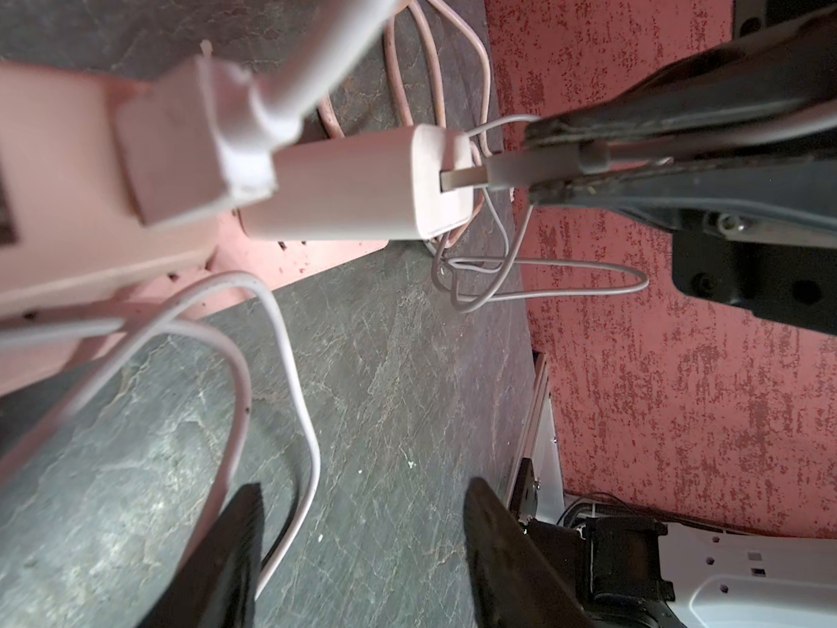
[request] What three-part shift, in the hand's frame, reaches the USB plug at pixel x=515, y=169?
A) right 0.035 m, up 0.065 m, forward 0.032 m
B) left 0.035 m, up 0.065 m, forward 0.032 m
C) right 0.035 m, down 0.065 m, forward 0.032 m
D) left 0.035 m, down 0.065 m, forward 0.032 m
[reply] A
